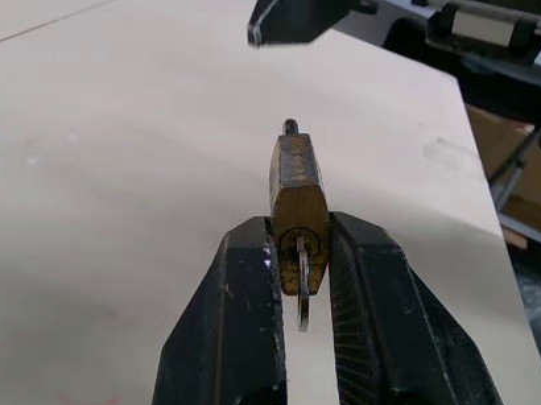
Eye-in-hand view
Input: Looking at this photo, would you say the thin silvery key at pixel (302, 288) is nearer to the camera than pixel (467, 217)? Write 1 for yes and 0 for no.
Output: 1
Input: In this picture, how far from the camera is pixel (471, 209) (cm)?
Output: roughly 39.4 cm
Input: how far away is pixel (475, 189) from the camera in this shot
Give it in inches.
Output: roughly 16.8 in
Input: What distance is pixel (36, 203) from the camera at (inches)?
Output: roughly 9.3 in
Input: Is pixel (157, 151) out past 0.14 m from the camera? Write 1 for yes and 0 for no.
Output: 1
